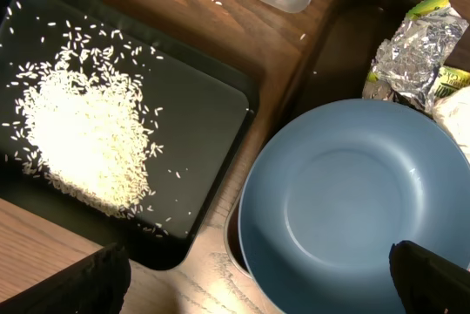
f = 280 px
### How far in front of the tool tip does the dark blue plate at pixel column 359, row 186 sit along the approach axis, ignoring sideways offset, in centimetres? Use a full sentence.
The approach depth from the fingertips to the dark blue plate at pixel column 359, row 186 is about 16.6 centimetres.

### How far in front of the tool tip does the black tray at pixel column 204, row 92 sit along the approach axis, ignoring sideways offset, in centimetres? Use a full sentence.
The approach depth from the fingertips to the black tray at pixel column 204, row 92 is about 20.0 centimetres.

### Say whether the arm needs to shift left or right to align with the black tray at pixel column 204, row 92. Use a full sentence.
Horizontally, the black tray at pixel column 204, row 92 is offset from the gripper to the left.

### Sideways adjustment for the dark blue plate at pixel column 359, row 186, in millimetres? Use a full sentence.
The lateral move that lines the hand up with the dark blue plate at pixel column 359, row 186 is 99 millimetres to the right.

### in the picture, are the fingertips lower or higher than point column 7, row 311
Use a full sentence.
The fingertips are higher in the picture.

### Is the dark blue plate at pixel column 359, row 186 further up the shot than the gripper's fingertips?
Yes.

